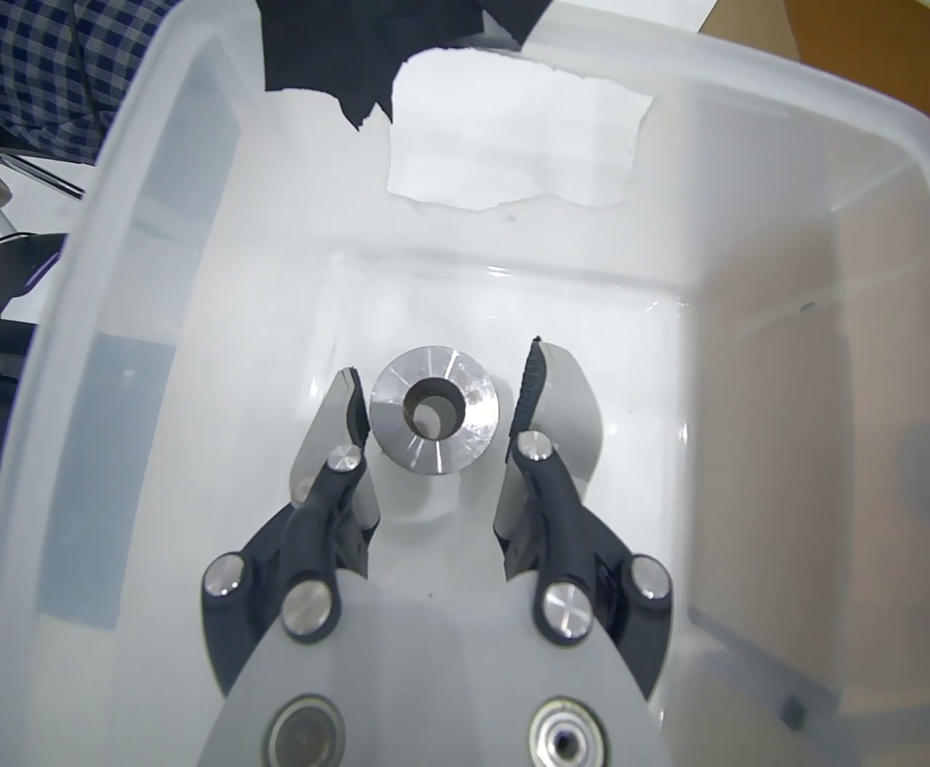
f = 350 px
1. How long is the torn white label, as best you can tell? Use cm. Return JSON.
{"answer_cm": 7.0}
